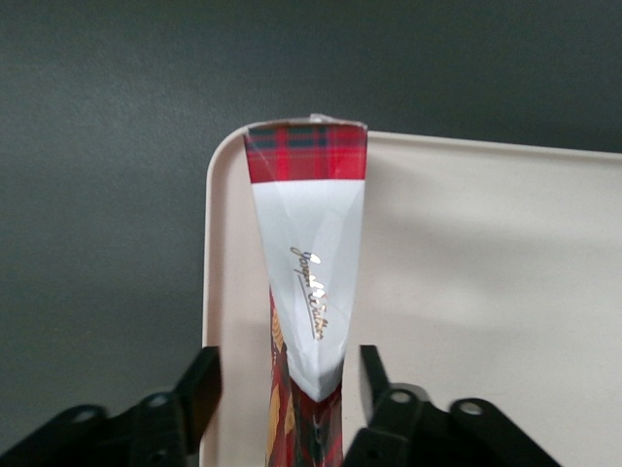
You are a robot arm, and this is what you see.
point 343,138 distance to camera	0.131 m
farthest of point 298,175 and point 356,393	point 356,393
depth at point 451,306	0.243 m
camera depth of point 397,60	0.218 m
